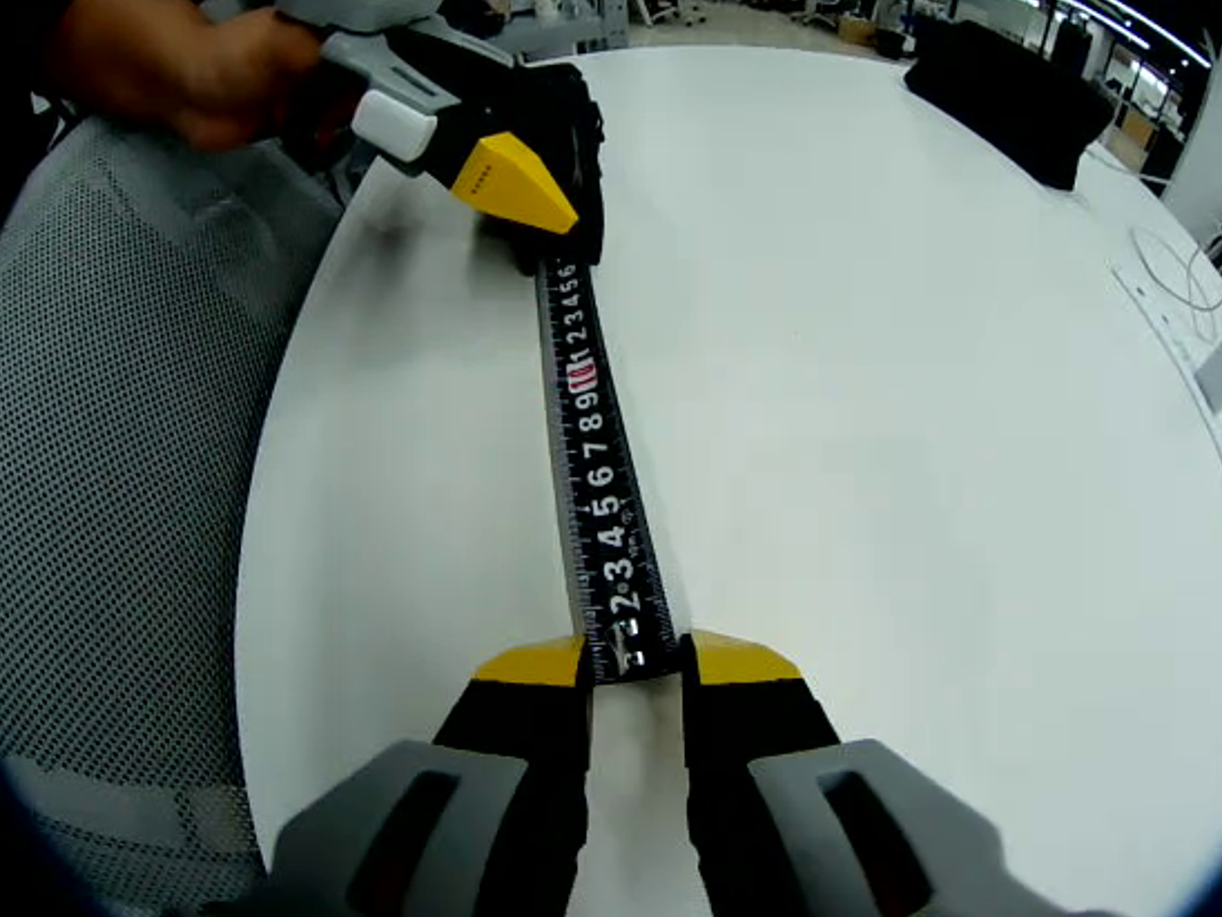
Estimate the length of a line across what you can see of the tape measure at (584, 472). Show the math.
Actual span ≈ 2.3 cm
Endpoints: (556, 479), (630, 461)
Span in pixels = √((630 - 556)² + (479 - 461)²) = 76 px
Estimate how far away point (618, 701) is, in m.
0.116
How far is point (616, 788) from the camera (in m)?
0.102
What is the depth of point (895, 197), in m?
0.241
